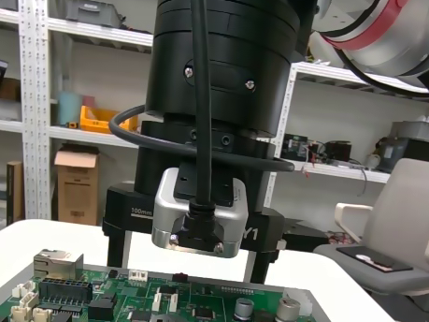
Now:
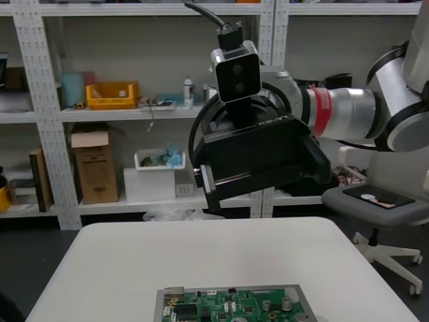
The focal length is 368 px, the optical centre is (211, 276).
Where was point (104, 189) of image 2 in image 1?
[82, 214]
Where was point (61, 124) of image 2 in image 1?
[48, 138]
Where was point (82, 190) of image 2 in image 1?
[58, 211]
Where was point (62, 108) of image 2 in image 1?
[53, 123]
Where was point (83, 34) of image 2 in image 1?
[90, 58]
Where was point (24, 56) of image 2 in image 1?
[22, 65]
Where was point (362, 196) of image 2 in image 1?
[356, 256]
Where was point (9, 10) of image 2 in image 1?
[16, 18]
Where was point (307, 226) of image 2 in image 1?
[303, 262]
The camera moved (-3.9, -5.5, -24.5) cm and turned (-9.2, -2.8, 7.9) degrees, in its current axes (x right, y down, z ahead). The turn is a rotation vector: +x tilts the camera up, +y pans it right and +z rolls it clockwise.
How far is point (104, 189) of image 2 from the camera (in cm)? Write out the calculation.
Match in image 1: (82, 214)
Lens distortion: small
Without the rotation = (82, 214) rotated by (9.2, 2.8, -7.9) degrees = (86, 171)
Parallax in x = 86 - 104 = -18 px
Pixels from centre = 86 - 211 = -125 px
Depth = (focal length * move right - pixels from centre * move ahead) / parallax = (368 * (-3.9) - (-125) * (-24.5)) / (-18) = (-1435.2 - 3062.5) / (-18) = -4497.7 / (-18) = 249.9 cm
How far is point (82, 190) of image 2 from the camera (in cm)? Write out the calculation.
Match in image 1: (58, 211)
Lens distortion: small
Without the rotation = (58, 211) rotated by (9.2, 2.8, -7.9) degrees = (62, 171)
Parallax in x = 62 - 82 = -20 px
Pixels from centre = 62 - 211 = -149 px
Depth = (focal length * move right - pixels from centre * move ahead) / parallax = (368 * (-3.9) - (-149) * (-24.5)) / (-20) = (-1435.2 - 3650.5) / (-20) = -5085.7 / (-20) = 254.3 cm
